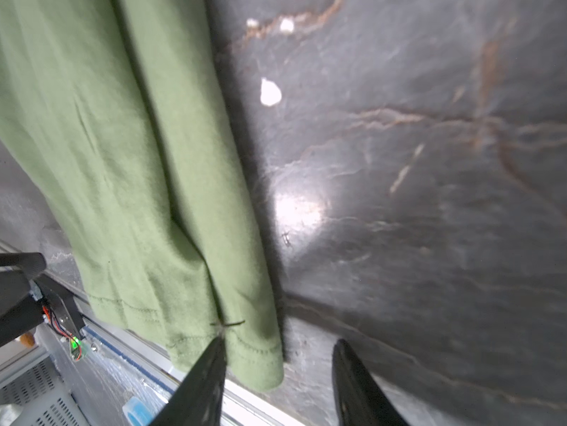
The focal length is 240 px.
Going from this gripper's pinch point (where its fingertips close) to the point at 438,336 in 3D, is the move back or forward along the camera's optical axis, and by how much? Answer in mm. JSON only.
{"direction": "back", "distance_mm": 19}

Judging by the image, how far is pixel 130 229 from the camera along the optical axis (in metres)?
0.116

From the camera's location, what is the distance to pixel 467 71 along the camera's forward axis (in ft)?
0.170

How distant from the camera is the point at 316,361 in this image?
109 millimetres

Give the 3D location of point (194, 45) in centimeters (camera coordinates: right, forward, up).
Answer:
(-2.7, 7.2, 4.8)

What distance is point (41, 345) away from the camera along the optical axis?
0.562 metres

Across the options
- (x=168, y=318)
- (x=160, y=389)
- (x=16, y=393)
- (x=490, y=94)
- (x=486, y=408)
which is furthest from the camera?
(x=16, y=393)

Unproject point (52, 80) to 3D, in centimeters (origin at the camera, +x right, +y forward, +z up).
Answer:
(-10.4, 10.6, 5.6)

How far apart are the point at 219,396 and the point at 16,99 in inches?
8.04

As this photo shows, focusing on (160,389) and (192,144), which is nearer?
(192,144)

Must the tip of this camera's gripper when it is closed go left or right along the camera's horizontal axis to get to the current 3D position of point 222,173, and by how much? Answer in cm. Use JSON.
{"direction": "left", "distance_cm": 1.9}

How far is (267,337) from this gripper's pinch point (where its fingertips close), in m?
0.011

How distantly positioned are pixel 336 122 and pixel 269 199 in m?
0.035

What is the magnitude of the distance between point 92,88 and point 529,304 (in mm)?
151

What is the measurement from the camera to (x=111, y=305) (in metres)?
0.179

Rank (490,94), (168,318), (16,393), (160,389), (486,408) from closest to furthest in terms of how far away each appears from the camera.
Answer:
1. (490,94)
2. (486,408)
3. (168,318)
4. (160,389)
5. (16,393)

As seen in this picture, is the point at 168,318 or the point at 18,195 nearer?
the point at 168,318

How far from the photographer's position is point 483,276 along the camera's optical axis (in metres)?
0.064

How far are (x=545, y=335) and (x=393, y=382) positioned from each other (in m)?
0.050

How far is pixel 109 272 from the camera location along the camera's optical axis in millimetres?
166

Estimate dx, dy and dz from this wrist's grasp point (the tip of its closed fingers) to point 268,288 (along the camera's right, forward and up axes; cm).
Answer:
(-0.4, 0.6, 2.1)

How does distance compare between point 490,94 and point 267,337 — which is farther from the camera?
point 267,337

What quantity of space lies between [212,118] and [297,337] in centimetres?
9.3

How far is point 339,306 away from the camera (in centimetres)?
9.1

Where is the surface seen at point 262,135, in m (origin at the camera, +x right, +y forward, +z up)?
(-0.008, 0.082, 0.025)

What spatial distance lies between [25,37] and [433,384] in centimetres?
21.4

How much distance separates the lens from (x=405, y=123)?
0.060m
